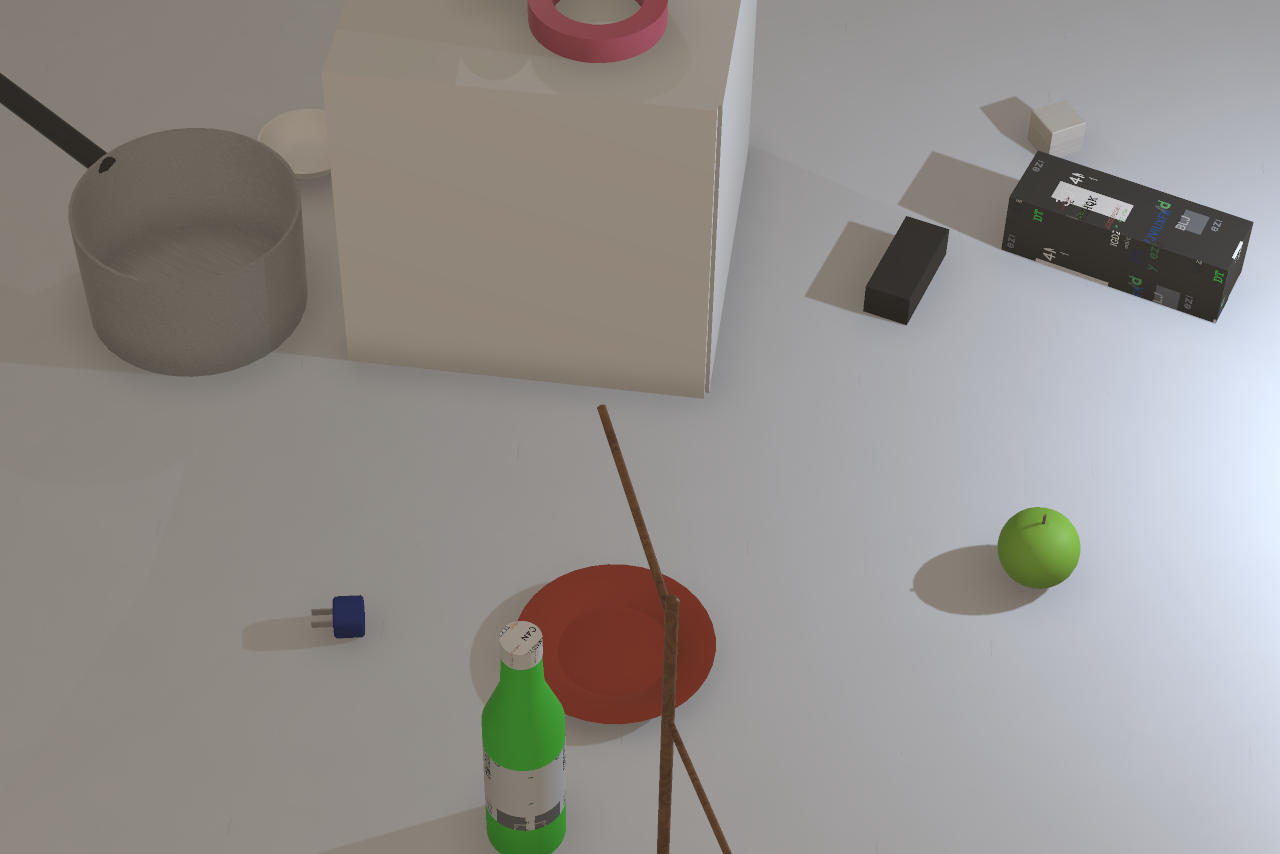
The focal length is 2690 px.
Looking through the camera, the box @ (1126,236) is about 2.4 meters away.
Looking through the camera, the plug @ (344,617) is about 2.1 meters away.
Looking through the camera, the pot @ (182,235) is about 2.5 meters away.
